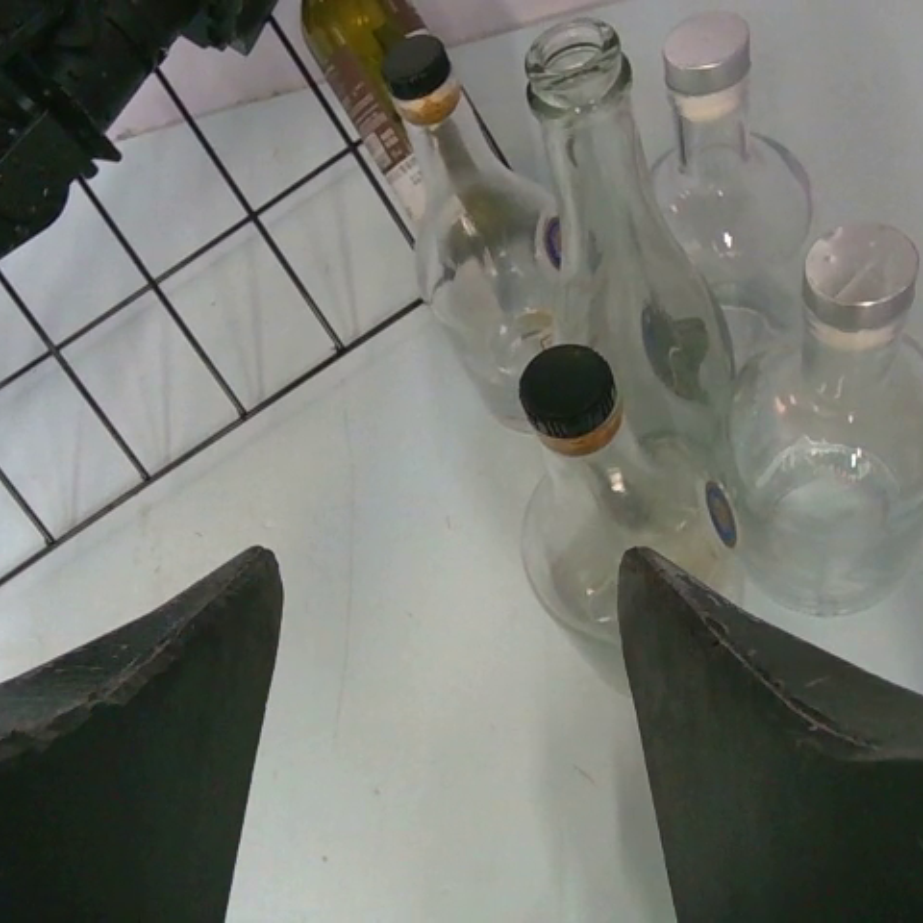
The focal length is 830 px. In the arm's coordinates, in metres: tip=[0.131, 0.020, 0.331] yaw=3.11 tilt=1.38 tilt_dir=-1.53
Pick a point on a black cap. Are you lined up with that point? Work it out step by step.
Black cap: pixel (570, 389)
Where the gripper would land if lowered straight down: (658, 780)
Error right in the picture ~ 0.013 m (measured in the arm's xy plane; from this camera angle, the point appears left of the landing spot)
Error up in the picture ~ 0.078 m
Picture right, in the arm's axes = (cos(yaw), sin(yaw)) = (cos(3.11), sin(3.11)) = (-1.000, 0.032)
Picture up, in the arm's axes = (-sin(yaw), cos(yaw)) = (-0.032, -1.000)
Move = error right * picture right + error up * picture up = 0.013 * (-1.000, 0.032) + 0.078 * (-0.032, -1.000) = (-0.015, -0.078) m
Goal = tip + move = (0.131, 0.020) + (-0.015, -0.078) = (0.116, -0.058) m
Distance to move = sqrt((-0.015)**2 + (-0.078)**2) = 0.079 m
Lined up (within 0.02 m)? 0.079 >= 0.02, so no
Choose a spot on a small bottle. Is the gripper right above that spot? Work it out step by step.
Small bottle: pixel (485, 277)
Where the gripper would land if lowered straight down: (658, 780)
Error right in the picture ~ -0.043 m
Error up in the picture ~ 0.224 m
Picture right, in the arm's axes = (cos(yaw), sin(yaw)) = (cos(3.11), sin(3.11)) = (-1.000, 0.032)
Picture up, in the arm's axes = (-sin(yaw), cos(yaw)) = (-0.032, -1.000)
Move = error right * picture right + error up * picture up = -0.043 * (-1.000, 0.032) + 0.224 * (-0.032, -1.000) = (0.036, -0.225) m
Goal = tip + move = (0.131, 0.020) + (0.036, -0.225) = (0.167, -0.205) m
Distance to move = sqrt(0.036**2 + (-0.225)**2) = 0.228 m
Lined up (within 0.02 m)? 0.228 >= 0.02, so no
